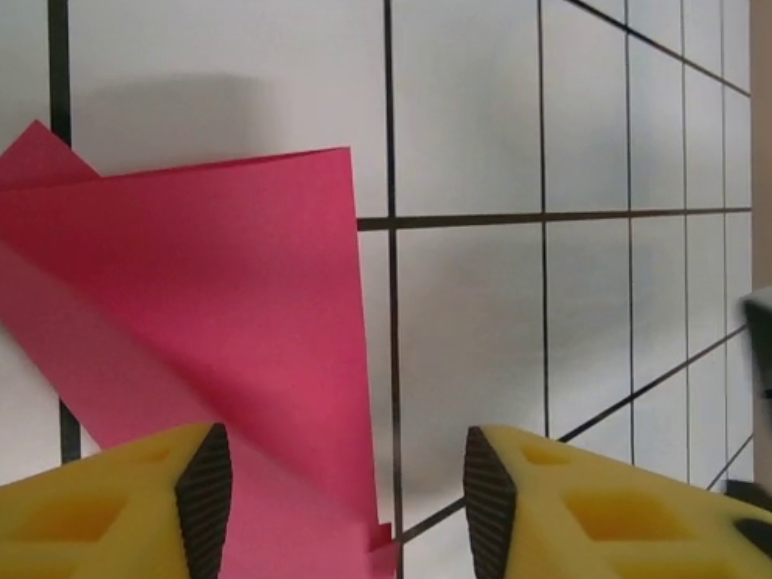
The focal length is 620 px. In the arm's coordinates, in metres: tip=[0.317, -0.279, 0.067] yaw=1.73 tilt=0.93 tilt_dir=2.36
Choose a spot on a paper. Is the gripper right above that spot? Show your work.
Paper: pixel (174, 295)
Spot straight below the gripper: (155, 393)
Gap right in the picture ~ 0.003 m
Gap up in the picture ~ 0.021 m
Picture right, in the arm's axes = (cos(yaw), sin(yaw)) = (cos(1.73), sin(1.73)) = (-0.159, 0.987)
Picture up, in the arm's axes = (-sin(yaw), cos(yaw)) = (-0.987, -0.159)
Move = gap right * picture right + gap up * picture up = 0.003 * (-0.159, 0.987) + 0.021 * (-0.987, -0.159) = (-0.021, 0.000) m
New position = tip + move = (0.317, -0.279) + (-0.021, 0.000) = (0.296, -0.279) m
Distance to move = sqrt((-0.021)**2 + 0.000**2) = 0.021 m
Lined up (within 0.02 m)? 0.021 >= 0.02, so no
